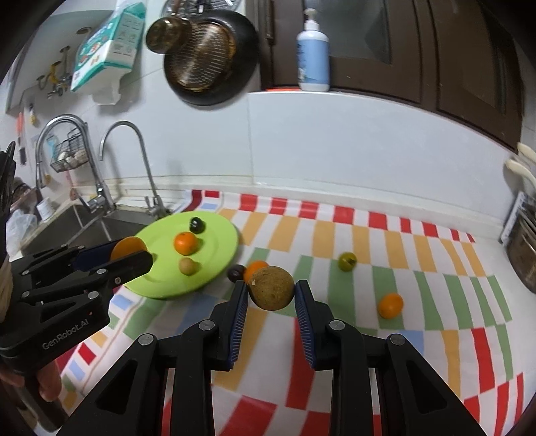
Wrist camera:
Hey, how wide's the round brown fruit at (270, 283)? -> The round brown fruit at (270, 283): about 1.0 inches.
please estimate depth for the round brown fruit at (270, 283) -> I'd estimate 4.4 inches.
